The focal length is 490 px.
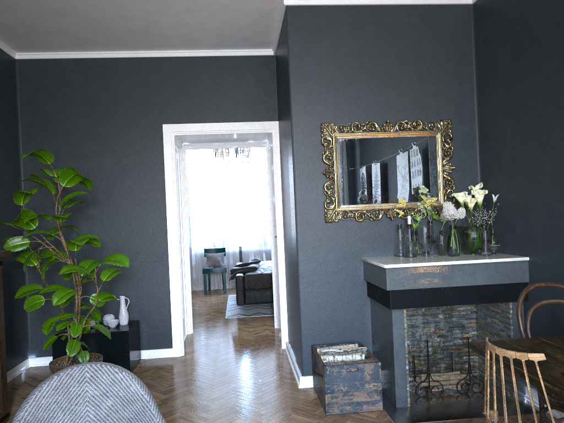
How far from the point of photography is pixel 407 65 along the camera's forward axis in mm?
3855

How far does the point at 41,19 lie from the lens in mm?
3936

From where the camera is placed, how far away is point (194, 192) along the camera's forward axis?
9.29 metres

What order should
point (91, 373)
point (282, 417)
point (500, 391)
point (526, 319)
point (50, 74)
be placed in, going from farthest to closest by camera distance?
point (50, 74) → point (500, 391) → point (282, 417) → point (526, 319) → point (91, 373)

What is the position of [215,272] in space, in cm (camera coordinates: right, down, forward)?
(-119, 96, 873)

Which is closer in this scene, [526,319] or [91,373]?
[91,373]

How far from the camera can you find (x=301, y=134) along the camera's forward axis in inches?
149

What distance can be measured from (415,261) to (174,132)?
2.69m

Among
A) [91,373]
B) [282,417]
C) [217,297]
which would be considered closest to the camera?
[91,373]

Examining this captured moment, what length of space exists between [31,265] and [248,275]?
3278 mm

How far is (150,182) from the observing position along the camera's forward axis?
4794 mm

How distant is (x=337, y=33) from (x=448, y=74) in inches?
37.2

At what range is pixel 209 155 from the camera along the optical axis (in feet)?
30.7

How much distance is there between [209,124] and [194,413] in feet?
8.85

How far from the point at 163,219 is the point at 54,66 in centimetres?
180

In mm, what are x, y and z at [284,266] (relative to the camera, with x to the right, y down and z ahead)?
(25, 469, 4872)

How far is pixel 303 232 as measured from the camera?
149 inches

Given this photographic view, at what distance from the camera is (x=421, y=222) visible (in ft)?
12.7

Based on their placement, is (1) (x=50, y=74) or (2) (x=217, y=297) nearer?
(1) (x=50, y=74)

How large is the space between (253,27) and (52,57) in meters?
2.01

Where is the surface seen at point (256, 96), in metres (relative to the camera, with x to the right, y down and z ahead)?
(-0.26, -1.23, 4.89)

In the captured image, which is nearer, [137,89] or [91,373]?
[91,373]

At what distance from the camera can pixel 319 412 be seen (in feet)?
10.7
